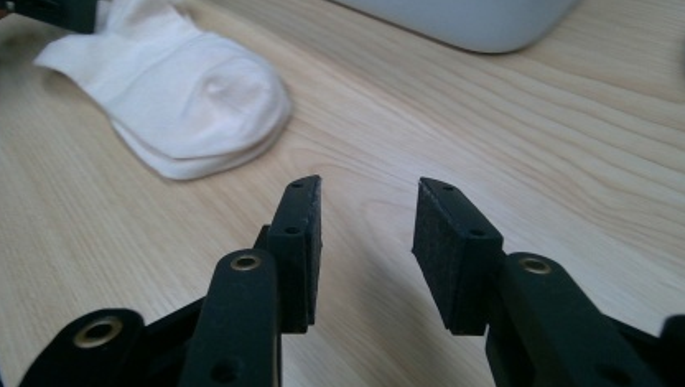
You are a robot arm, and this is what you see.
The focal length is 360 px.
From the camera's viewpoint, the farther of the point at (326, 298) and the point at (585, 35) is the point at (585, 35).
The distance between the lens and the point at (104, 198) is 16.7 centimeters.
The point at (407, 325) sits 11.7 centimeters from the camera.
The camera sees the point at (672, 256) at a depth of 11.4 centimeters.
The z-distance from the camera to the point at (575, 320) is 5.5 centimeters.
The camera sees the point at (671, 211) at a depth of 12.2 centimeters.
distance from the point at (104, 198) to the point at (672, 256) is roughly 22.5 centimeters
